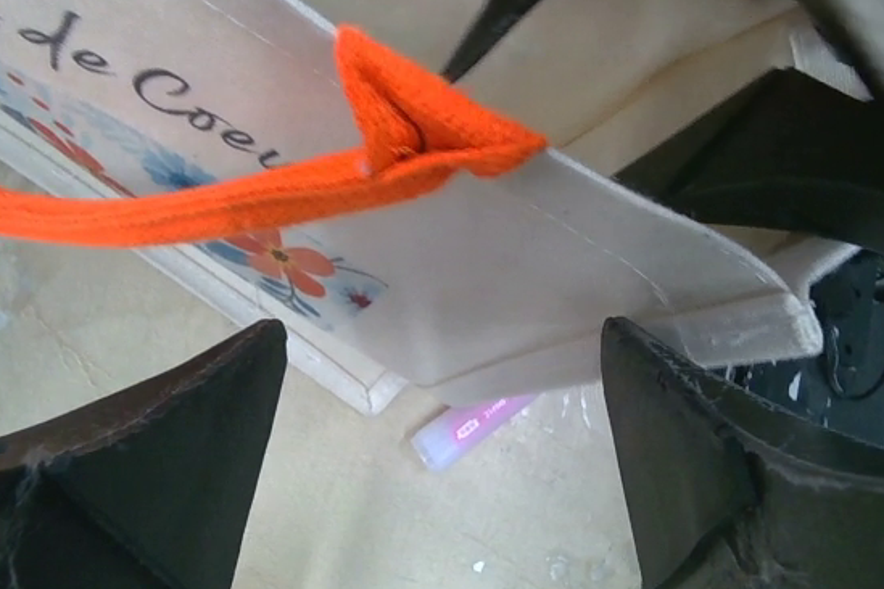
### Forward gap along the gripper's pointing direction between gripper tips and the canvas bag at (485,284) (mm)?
14 mm

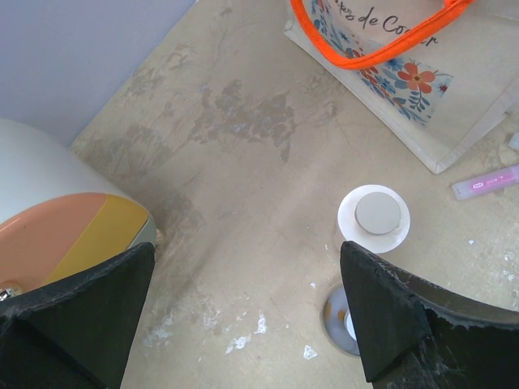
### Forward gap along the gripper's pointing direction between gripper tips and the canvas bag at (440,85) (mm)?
225 mm

